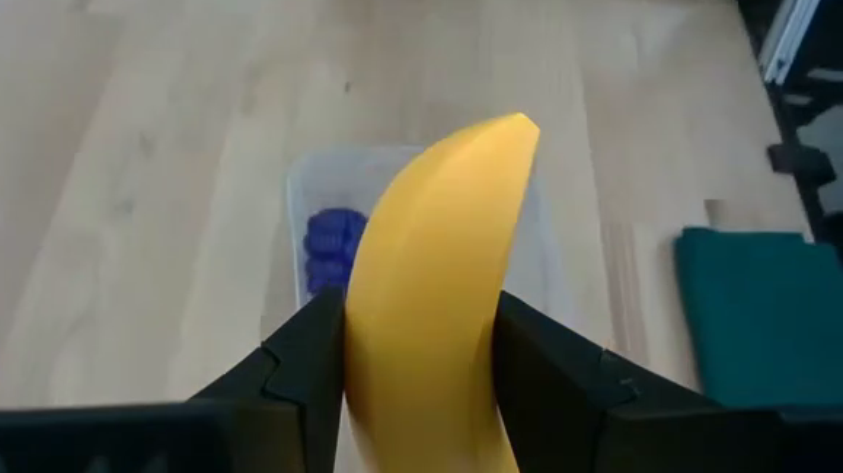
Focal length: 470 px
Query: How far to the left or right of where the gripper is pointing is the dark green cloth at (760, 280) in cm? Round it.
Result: I'd say 26 centimetres to the right.
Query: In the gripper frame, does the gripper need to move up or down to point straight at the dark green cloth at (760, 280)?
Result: It's down in the gripper's frame.
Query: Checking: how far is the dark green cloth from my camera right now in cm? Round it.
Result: About 33 centimetres.
